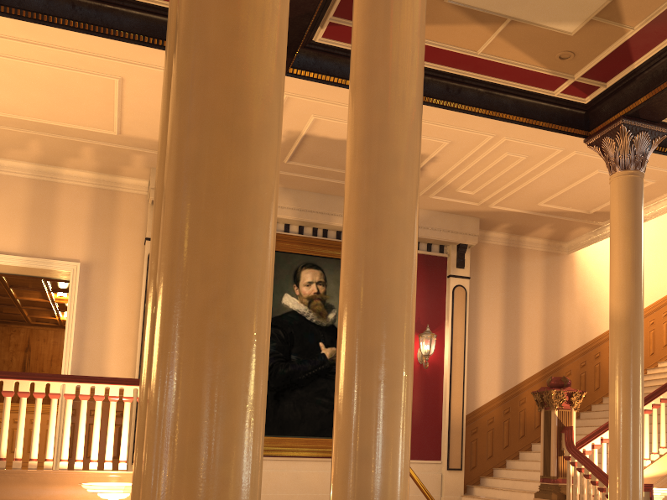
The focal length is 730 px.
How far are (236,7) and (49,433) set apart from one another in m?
5.57

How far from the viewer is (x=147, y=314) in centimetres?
301

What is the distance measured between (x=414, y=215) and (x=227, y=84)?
4.24 ft

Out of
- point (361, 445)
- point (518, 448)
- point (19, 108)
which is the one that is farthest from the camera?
point (518, 448)

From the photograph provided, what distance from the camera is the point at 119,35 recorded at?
702cm

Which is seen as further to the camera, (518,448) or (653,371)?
(653,371)

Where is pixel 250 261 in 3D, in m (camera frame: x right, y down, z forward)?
(-0.24, 0.04, 2.21)

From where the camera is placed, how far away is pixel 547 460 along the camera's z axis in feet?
27.0

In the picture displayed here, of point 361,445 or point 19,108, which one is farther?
point 19,108

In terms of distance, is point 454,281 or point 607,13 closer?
point 607,13

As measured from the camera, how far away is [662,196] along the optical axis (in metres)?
11.0

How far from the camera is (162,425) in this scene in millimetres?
2058

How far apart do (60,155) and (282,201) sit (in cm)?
312

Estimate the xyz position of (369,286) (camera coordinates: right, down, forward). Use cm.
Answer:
(16, 16, 320)

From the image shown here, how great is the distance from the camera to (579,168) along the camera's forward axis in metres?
10.2

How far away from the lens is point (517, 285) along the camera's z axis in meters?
13.0

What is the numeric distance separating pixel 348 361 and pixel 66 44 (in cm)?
609

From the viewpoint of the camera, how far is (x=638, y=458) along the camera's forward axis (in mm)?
6993

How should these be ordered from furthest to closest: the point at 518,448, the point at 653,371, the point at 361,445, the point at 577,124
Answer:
the point at 653,371 > the point at 518,448 > the point at 577,124 > the point at 361,445

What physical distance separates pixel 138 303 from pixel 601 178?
697cm

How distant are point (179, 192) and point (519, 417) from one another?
11271mm

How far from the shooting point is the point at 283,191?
11.5m

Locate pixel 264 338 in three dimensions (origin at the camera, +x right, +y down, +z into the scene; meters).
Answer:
(-0.20, 0.27, 2.21)
